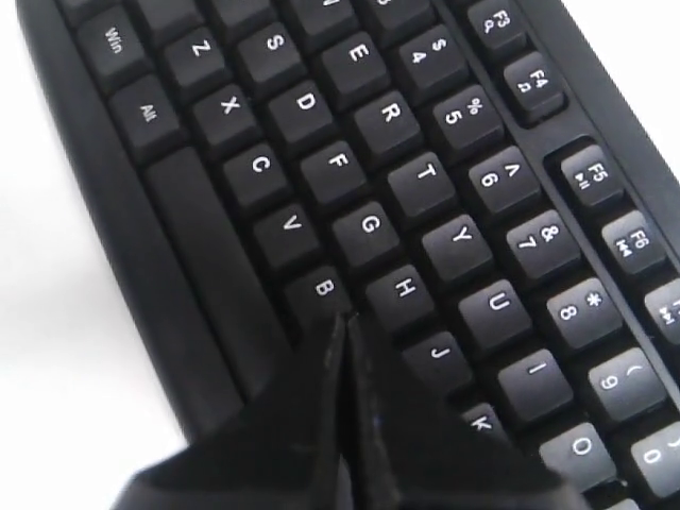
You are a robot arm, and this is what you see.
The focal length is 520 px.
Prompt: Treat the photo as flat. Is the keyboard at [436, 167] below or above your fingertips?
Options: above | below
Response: above

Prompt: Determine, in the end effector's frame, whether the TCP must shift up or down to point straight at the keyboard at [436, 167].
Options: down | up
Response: up

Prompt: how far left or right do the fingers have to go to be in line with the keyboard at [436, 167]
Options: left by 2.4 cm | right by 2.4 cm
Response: right by 2.4 cm

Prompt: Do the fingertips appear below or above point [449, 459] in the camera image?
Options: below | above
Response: above

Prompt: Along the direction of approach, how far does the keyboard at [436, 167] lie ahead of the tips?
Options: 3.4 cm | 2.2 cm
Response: 3.4 cm

